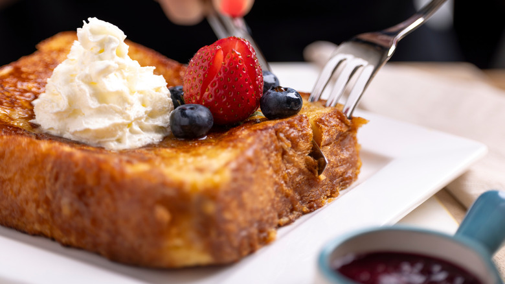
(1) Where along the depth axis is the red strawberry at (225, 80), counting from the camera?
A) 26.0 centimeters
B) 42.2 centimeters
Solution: A
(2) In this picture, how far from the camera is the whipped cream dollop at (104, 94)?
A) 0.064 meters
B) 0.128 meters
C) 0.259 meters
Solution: C
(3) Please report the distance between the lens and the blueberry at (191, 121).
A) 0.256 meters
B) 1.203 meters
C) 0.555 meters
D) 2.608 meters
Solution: A
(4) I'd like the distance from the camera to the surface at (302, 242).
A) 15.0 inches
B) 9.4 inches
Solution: B
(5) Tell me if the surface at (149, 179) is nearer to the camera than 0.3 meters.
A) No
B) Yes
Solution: B
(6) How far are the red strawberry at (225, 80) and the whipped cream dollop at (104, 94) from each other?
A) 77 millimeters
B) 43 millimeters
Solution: B
